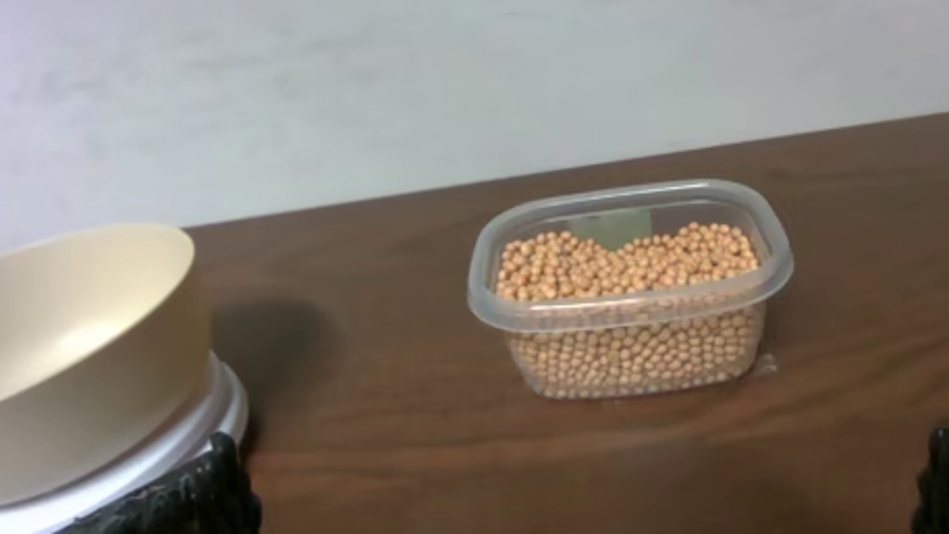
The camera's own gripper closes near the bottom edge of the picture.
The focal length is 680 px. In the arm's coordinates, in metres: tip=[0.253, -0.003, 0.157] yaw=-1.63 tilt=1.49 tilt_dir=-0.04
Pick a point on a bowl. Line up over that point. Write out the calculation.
Bowl: pixel (63, 329)
Spot straight below the gripper: below the image
Gap right in the image ≈ -0.312 m
Gap up in the image ≈ 0.244 m
Image right, in the arm's axes = (cos(yaw), sin(yaw)) = (cos(-1.63), sin(-1.63)) = (-0.059, -0.998)
Image up, in the arm's axes = (-sin(yaw), cos(yaw)) = (0.998, -0.059)
Move = gap right * image right + gap up * image up = -0.312 * (-0.059, -0.998) + 0.244 * (0.998, -0.059) = (0.262, 0.297) m
Goal = tip + move = (0.253, -0.003) + (0.262, 0.297) = (0.515, 0.294) m
Length of the move = sqrt(0.262^2 + 0.297^2) = 0.396 m
Already lined up (within 0.02 m)? 0.396 >= 0.02, so no
